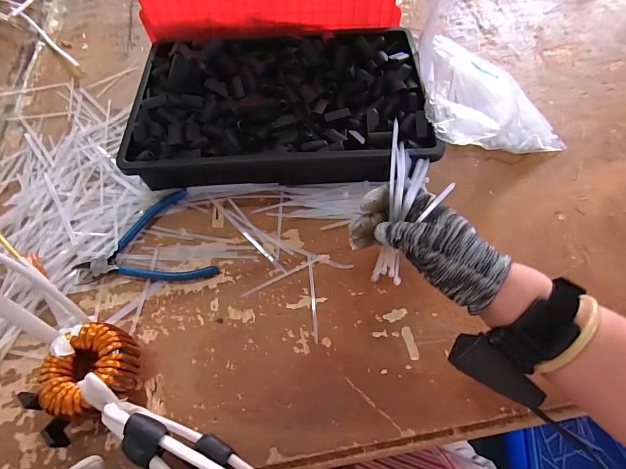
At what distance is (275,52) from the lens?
1.691 feet

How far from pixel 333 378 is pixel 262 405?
70 millimetres

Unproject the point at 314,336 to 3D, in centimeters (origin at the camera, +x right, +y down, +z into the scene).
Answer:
(0.1, 10.3, 36.9)

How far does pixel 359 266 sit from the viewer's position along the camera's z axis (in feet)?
1.322

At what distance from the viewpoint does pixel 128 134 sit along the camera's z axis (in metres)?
0.433

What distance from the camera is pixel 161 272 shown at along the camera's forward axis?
409 mm

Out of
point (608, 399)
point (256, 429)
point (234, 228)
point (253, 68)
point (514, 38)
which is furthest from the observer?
point (514, 38)

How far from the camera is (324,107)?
1.566ft

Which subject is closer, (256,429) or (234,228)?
(256,429)

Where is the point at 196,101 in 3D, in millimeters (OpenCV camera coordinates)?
(-150, -170, 468)

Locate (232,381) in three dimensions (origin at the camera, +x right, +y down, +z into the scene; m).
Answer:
(-0.077, 0.141, 0.350)

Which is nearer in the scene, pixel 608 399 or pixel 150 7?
pixel 608 399

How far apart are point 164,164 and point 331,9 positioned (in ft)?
1.090

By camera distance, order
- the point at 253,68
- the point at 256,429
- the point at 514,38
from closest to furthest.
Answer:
the point at 256,429 → the point at 253,68 → the point at 514,38

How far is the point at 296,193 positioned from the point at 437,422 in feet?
0.937

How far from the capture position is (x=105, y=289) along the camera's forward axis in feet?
1.313

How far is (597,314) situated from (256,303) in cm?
29.6

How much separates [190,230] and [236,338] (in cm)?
14.7

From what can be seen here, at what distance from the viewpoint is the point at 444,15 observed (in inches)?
24.92

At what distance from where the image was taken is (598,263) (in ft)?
1.307

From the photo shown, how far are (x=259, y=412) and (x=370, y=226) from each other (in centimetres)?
20.0

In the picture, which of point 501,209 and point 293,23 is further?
point 293,23

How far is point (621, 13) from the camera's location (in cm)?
62.4
